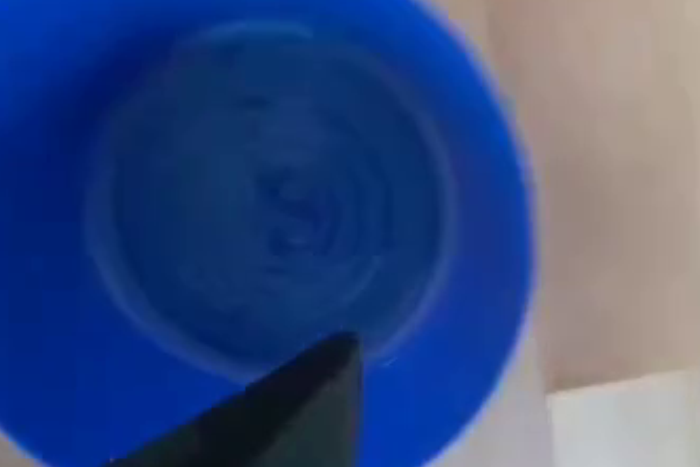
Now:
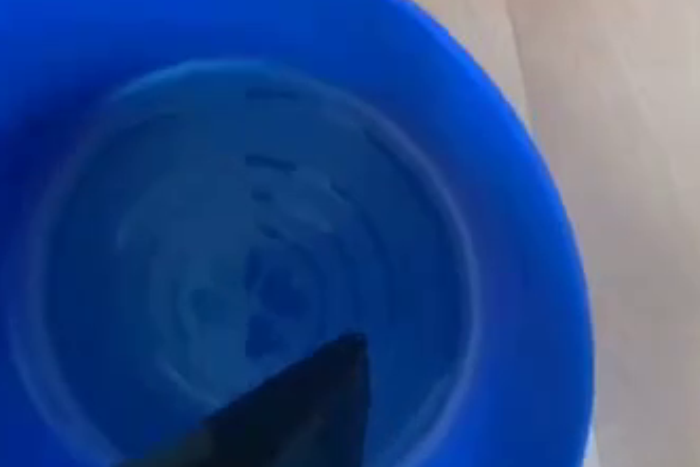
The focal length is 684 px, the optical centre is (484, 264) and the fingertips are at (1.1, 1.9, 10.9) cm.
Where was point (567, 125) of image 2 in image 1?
[525, 78]
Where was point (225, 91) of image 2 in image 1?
[258, 47]
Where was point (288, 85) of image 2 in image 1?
[309, 44]
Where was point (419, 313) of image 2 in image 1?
[406, 225]
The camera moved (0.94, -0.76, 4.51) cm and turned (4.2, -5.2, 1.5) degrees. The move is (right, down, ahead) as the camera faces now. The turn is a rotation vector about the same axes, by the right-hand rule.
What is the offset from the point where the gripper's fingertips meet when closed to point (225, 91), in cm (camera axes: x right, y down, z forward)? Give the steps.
Match in image 1: (258, 47)
Lens distortion: small
With the camera's turn undone = (258, 47) rotated by (-4.2, 5.2, -1.5) degrees = (324, 111)
Shift in x = 324 − 225 = 99 px
Pixels from centre = 324 − 484 = -160 px
Depth = (focal length × move right − pixels from centre × move ahead) ÷ shift = (684 × 0.94 − (-160) × 4.51) ÷ 99 = (642.96 − (-721.6)) ÷ 99 = 1364.56 ÷ 99 = 13.8 cm
Right of the camera = (x − centre x) × depth ÷ focal length = (225 − 484) × 13.8 ÷ 684 = -5.2 cm
Down from the camera = (y − centre y) × depth ÷ focal length = (91 − 264) × 13.8 ÷ 684 = -3.5 cm
From the fingertips = (right, down, depth) − fingertips = (-5.2, -3.5, 13.8) − (1.1, 1.9, 10.9) = (-6.3, -5.4, 2.9) cm
Between the fingers? no
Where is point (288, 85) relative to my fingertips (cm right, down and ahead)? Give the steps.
Match in image 1: (309, 44)
Lens distortion: small
With the camera's turn undone = (309, 44) rotated by (-4.2, 5.2, -1.5) degrees = (372, 105)
Shift in x = 372 − 288 = 84 px
Pixels from centre = 372 − 484 = -112 px
Depth = (focal length × move right − pixels from centre × move ahead) ÷ shift = (684 × 0.94 − (-112) × 4.51) ÷ 84 = (642.96 − (-505.12)) ÷ 84 = 1148.08 ÷ 84 = 13.7 cm
Right of the camera = (x − centre x) × depth ÷ focal length = (288 − 484) × 13.7 ÷ 684 = -3.9 cm
Down from the camera = (y − centre y) × depth ÷ focal length = (85 − 264) × 13.7 ÷ 684 = -3.6 cm
From the fingertips = (right, down, depth) − fingertips = (-3.9, -3.6, 13.7) − (1.1, 1.9, 10.9) = (-5.0, -5.5, 2.8) cm
Between the fingers? no
